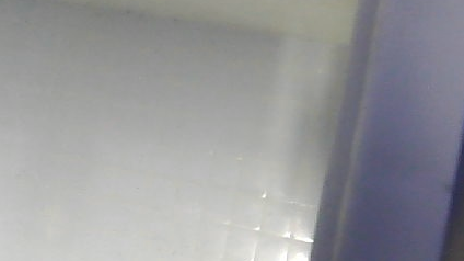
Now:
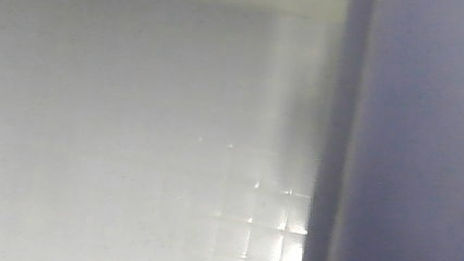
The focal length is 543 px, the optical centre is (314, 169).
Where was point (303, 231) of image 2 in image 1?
[308, 239]
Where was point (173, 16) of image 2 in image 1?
[188, 40]
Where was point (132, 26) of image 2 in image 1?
[150, 49]
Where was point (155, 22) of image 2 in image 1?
[172, 45]
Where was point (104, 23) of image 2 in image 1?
[124, 46]
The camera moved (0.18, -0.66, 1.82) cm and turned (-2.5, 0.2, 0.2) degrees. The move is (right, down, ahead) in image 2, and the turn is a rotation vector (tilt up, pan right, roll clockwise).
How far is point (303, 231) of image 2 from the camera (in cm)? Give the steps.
Match in image 1: (308, 239)
Lens distortion: small
With the camera's turn undone = (308, 239) rotated by (2.5, -0.2, -0.2) degrees = (306, 215)
Parallax in y = 215 - 231 = -16 px
Pixels from centre = 215 - 169 = 46 px
Depth = (focal length · move down - pixels from centre · move ahead) / parallax = (543 · (-0.66) - 46 · 1.82) / (-16) = (-358.38 - 83.72) / (-16) = -442.1 / (-16) = 27.6 cm
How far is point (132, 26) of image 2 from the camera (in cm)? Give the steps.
Match in image 1: (150, 49)
Lens distortion: small
With the camera's turn undone = (150, 49) rotated by (2.5, -0.2, -0.2) degrees = (146, 24)
Parallax in x = 146 - 132 = 14 px
Pixels from centre = 146 - 314 = -168 px
Depth = (focal length · move right - pixels from centre · move ahead) / parallax = (543 · 0.18 - (-168) · 1.82) / 14 = (97.74 - (-305.76)) / 14 = 403.5 / 14 = 28.8 cm
